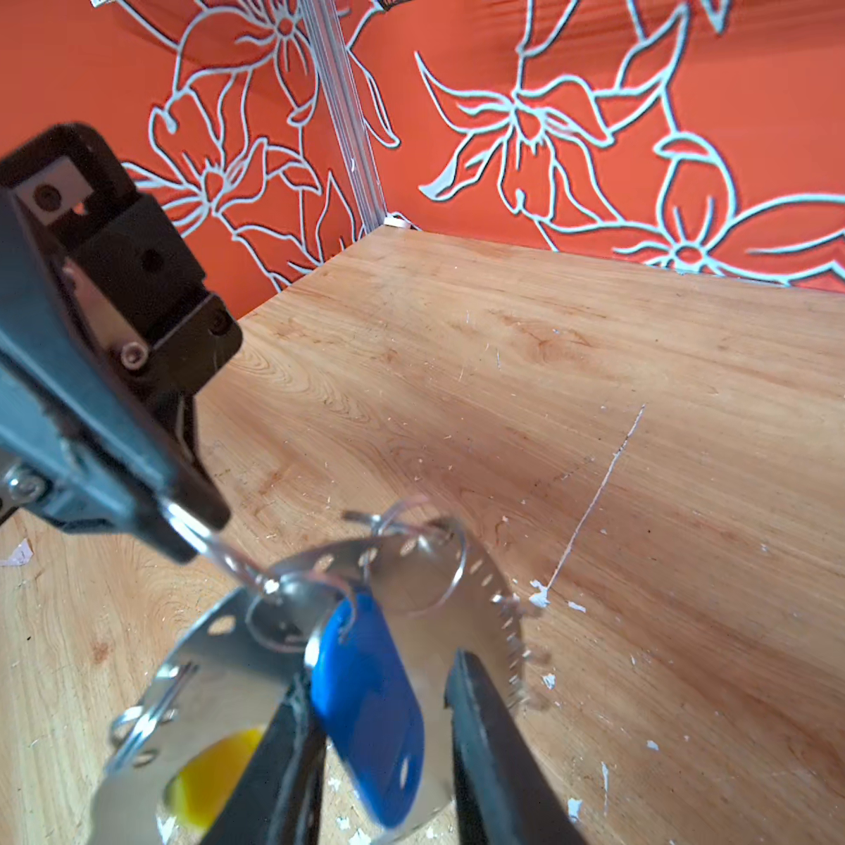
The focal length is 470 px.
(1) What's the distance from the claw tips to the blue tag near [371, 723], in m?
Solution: Approx. 0.013 m
